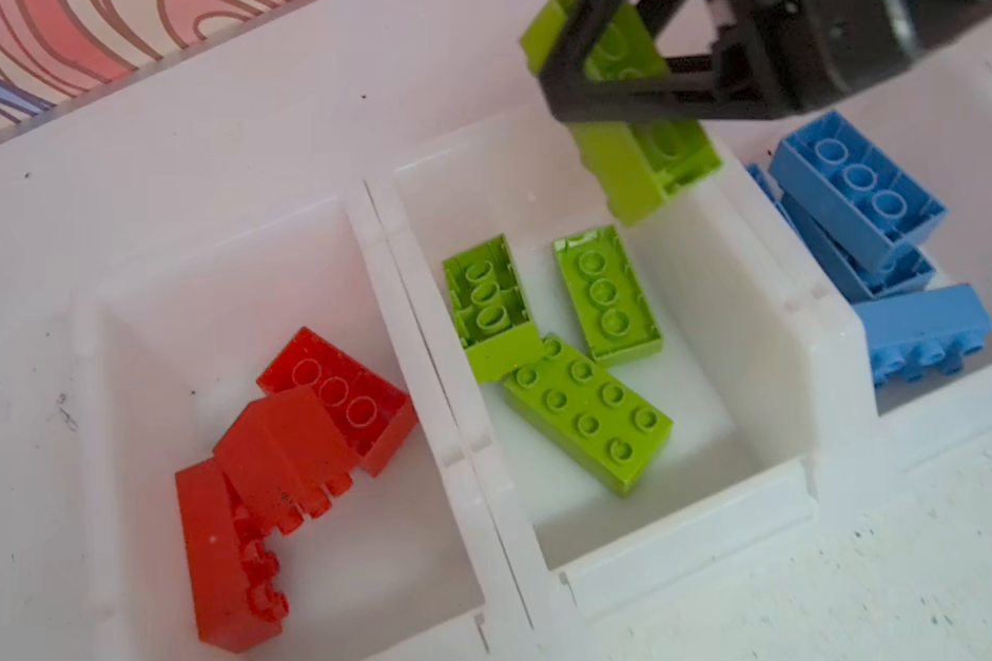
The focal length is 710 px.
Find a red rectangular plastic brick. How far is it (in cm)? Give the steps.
Position in the image: (368, 407)
Edge pixels: (282, 351), (402, 444)
Size in pixels = √((402 - 282)² + (444 - 351)²) = 152 px
Real size ≈ 6.8 cm
Distance from the camera = focal length · real size / size in pixels = 710 · 6.8 / 152 = 31.8 cm
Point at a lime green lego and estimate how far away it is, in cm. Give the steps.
Position in the image: (585, 411)
Edge pixels: (523, 365), (651, 462)
Size in pixels = √((651 - 523)² + (462 - 365)²) = 161 px
Real size ≈ 6.3 cm
Distance from the camera = focal length · real size / size in pixels = 710 · 6.3 / 161 = 27.8 cm
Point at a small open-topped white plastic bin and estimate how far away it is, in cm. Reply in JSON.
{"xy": [403, 565], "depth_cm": 28.7}
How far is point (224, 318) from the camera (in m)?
0.31
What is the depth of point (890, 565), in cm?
26.7
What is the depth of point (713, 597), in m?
0.27
